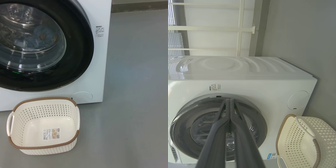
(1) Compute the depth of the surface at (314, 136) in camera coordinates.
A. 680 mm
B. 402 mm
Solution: B.
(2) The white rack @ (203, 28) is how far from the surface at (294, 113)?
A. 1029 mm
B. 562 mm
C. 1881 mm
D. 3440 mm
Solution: A.
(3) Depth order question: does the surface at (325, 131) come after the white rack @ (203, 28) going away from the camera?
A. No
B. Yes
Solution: A.
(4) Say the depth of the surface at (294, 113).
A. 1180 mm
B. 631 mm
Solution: B.
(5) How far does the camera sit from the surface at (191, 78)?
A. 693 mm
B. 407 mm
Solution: B.
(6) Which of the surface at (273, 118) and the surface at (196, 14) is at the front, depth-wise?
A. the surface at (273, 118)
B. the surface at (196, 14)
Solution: A.
